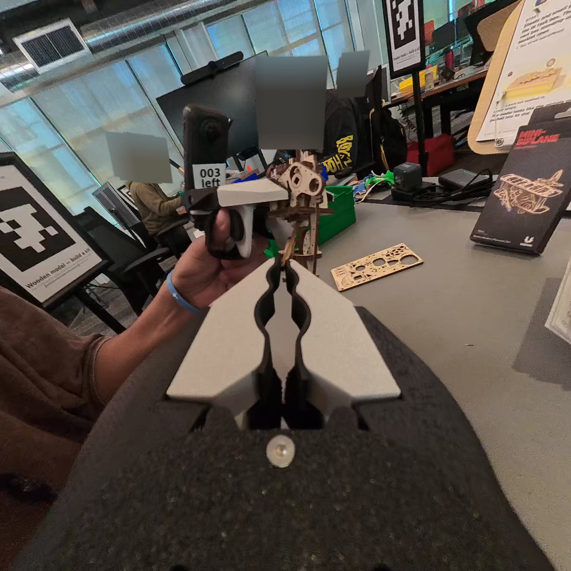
In camera coordinates, the surface at column 230, row 237 has a depth of 21.9 centimetres.
From the camera's viewpoint, the closer of the surface at column 112, row 122 and the surface at column 84, row 321 is the surface at column 84, row 321.
The image puts the surface at column 394, row 191 at a depth of 71.4 centimetres.
Of the surface at column 44, row 504 and the surface at column 243, row 304, the one in front from the camera's view is the surface at column 243, row 304.
The camera's distance to the surface at column 178, row 9 comes out to 332.4 centimetres.
